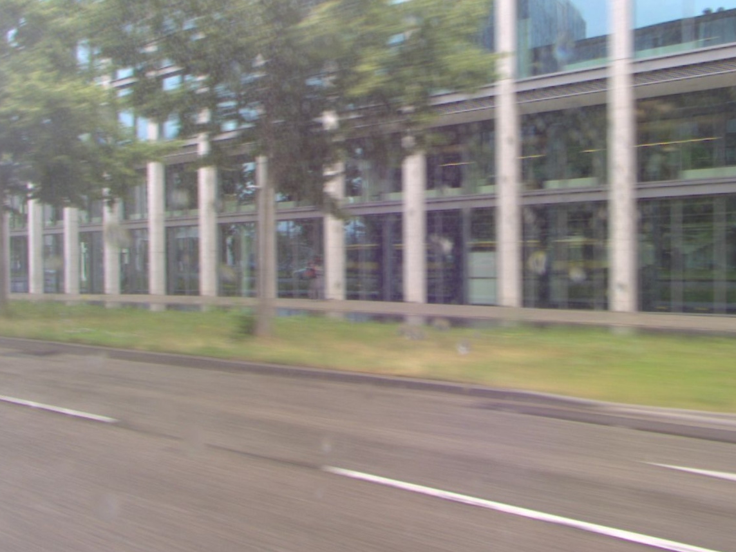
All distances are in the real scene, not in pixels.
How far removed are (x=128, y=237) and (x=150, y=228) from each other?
16.7 feet

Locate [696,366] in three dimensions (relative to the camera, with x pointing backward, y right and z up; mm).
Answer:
(-8209, 4410, -1165)

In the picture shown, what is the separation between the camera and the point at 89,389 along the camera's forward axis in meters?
8.18

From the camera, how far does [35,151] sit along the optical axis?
1633 centimetres

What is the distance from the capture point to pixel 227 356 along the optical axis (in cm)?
1037

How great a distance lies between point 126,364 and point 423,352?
4806 mm

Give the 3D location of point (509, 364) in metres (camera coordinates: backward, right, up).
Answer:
(-9.14, 2.07, -1.24)

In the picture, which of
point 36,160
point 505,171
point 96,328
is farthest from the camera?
point 505,171

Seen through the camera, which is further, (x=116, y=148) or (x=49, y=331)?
(x=116, y=148)

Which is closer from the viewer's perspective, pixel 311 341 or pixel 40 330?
pixel 311 341

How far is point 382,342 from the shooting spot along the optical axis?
40.3 ft

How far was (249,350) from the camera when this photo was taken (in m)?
11.2

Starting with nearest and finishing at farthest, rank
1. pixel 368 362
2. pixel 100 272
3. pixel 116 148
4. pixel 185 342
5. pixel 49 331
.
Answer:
pixel 368 362, pixel 185 342, pixel 49 331, pixel 116 148, pixel 100 272

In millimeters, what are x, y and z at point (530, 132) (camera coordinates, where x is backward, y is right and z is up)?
(-22411, 5882, 4986)

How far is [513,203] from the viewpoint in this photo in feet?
67.9

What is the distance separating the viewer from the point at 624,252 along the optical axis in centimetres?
1855

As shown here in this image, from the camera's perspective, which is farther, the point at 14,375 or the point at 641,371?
the point at 14,375

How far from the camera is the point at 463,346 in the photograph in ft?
37.1

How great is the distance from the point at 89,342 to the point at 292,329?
4.18m

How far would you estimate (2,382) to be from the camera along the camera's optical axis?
882cm

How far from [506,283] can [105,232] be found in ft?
74.3

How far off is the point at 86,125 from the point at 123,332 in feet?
19.4

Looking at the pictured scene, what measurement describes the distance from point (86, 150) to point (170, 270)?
20455 millimetres
